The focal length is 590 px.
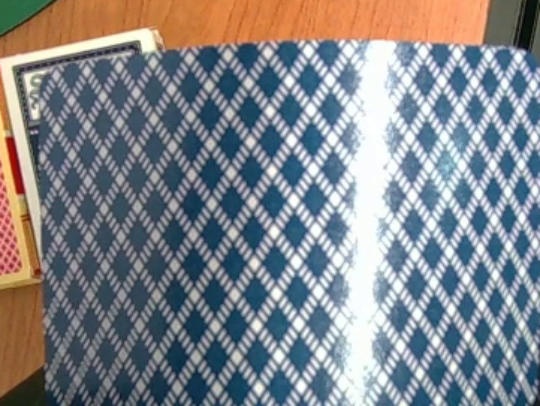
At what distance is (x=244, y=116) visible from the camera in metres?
0.059

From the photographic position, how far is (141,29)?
23.4 centimetres

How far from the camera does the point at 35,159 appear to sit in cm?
24.2

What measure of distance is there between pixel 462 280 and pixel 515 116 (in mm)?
21

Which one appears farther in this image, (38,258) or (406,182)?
(38,258)

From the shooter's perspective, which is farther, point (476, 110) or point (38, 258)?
point (38, 258)

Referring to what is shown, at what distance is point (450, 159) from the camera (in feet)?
0.209

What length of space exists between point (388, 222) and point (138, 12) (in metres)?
0.221

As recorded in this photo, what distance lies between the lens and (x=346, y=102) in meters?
0.060

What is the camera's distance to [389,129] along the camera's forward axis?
0.061 metres

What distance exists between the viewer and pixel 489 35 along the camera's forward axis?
0.806 ft

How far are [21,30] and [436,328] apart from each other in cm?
24.8

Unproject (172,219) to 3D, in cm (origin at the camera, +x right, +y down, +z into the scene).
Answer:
(-1.0, 0.2, 6.2)

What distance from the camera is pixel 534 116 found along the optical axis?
7.2 centimetres

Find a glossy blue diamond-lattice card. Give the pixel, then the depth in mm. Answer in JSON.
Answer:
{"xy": [289, 277], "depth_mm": 59}

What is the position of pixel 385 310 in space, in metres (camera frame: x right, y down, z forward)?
(0.012, 0.011, 0.061)

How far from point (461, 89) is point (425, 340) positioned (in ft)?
0.092

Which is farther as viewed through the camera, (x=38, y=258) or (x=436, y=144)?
(x=38, y=258)
